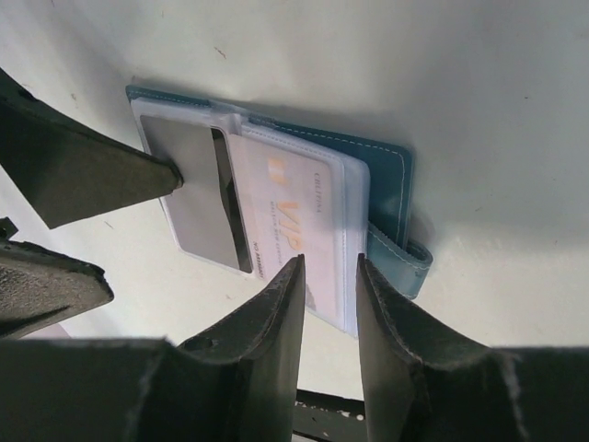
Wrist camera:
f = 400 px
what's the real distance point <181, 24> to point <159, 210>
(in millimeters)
135
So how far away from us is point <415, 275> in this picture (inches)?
6.1
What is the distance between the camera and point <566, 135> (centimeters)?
10.3
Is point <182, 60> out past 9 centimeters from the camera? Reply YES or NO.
YES
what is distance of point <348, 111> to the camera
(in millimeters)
143
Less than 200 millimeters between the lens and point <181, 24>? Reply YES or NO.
YES
